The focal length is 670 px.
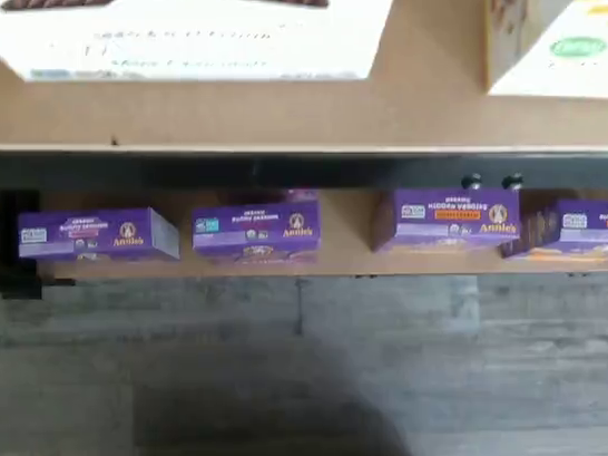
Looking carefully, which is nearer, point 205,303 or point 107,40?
point 107,40

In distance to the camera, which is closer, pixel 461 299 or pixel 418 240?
pixel 418 240

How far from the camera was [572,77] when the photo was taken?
260 millimetres

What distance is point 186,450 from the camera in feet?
3.157

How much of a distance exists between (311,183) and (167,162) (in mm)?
74

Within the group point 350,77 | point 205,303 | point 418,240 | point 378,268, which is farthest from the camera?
point 205,303

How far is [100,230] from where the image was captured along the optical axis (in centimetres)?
72.4

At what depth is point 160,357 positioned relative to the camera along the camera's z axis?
982 mm

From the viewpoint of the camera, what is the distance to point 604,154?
0.951 ft

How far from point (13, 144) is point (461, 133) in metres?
0.186

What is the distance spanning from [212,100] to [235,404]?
0.756 meters

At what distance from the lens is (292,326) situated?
3.246 feet

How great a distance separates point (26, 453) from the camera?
37.88 inches

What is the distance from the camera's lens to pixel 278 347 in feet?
3.232

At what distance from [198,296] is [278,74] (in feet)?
2.464

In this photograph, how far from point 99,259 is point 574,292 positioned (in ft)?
2.220

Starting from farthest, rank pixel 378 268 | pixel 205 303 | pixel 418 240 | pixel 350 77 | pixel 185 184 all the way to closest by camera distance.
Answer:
pixel 205 303, pixel 378 268, pixel 418 240, pixel 185 184, pixel 350 77

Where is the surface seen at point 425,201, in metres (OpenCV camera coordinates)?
(0.134, -0.029, 0.733)

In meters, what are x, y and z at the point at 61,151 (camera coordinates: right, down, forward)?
(-0.101, -0.032, 0.283)

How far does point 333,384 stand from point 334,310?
0.106 meters

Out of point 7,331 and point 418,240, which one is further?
point 7,331

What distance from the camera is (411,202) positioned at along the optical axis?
2.404 ft

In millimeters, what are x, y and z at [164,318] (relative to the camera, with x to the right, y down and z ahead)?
(-206, 133, 991)
